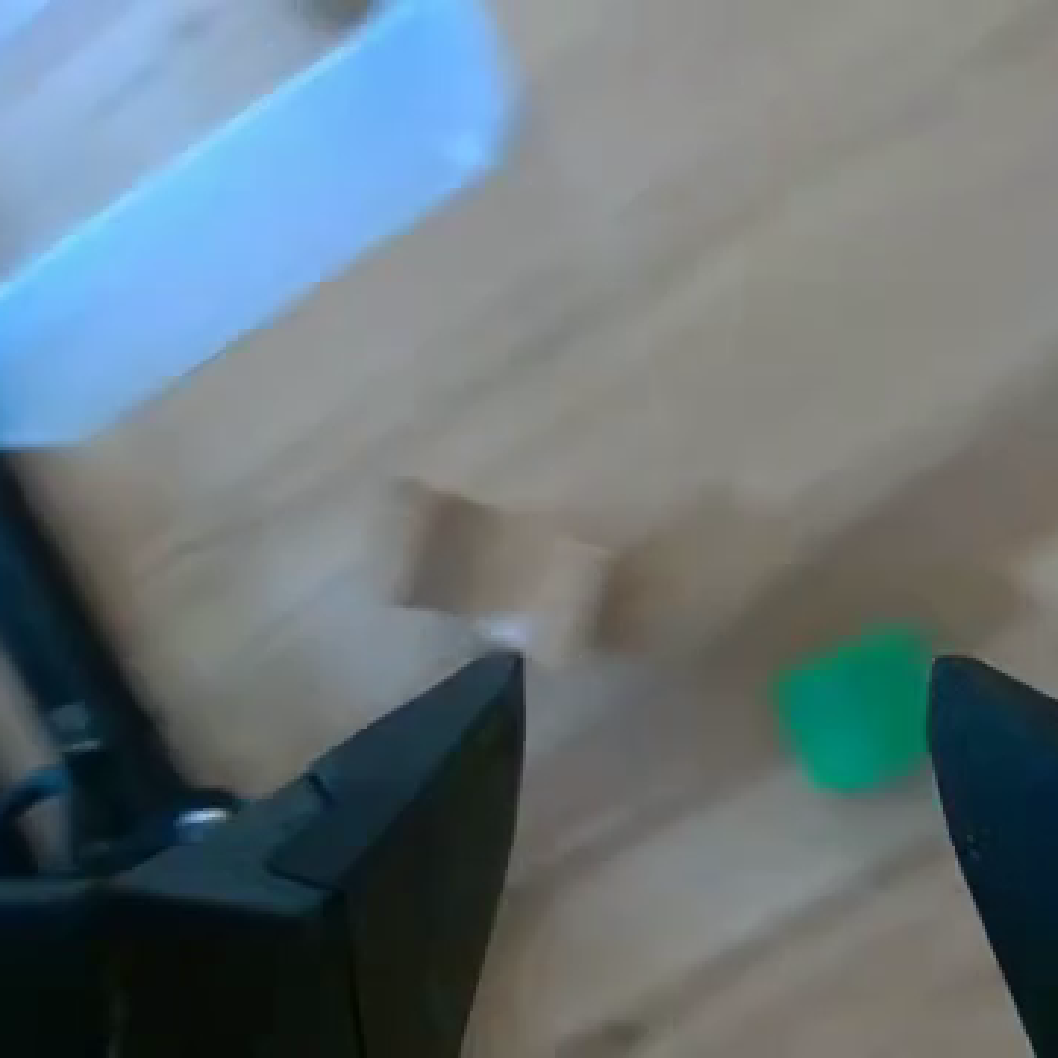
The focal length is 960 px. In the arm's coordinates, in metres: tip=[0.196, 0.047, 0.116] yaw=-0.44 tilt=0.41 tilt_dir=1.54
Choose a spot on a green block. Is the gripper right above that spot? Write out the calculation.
Green block: pixel (850, 706)
Spot straight below the gripper: (792, 627)
Gap right in the picture: about 0.015 m
Gap up in the picture: about -0.017 m
Picture right, in the arm's axes = (cos(yaw), sin(yaw)) = (cos(-0.44), sin(-0.44)) = (0.905, -0.426)
Picture up, in the arm's axes = (-sin(yaw), cos(yaw)) = (0.426, 0.905)
Move = gap right * picture right + gap up * picture up = 0.015 * (0.905, -0.426) + (-0.017) * (0.426, 0.905) = (0.006, -0.022) m
Goal = tip + move = (0.196, 0.047) + (0.006, -0.022) = (0.202, 0.025) m
Length of the move = sqrt(0.006^2 + (-0.022)^2) = 0.023 m
Lined up (within 0.02 m)? 0.023 >= 0.02, so no
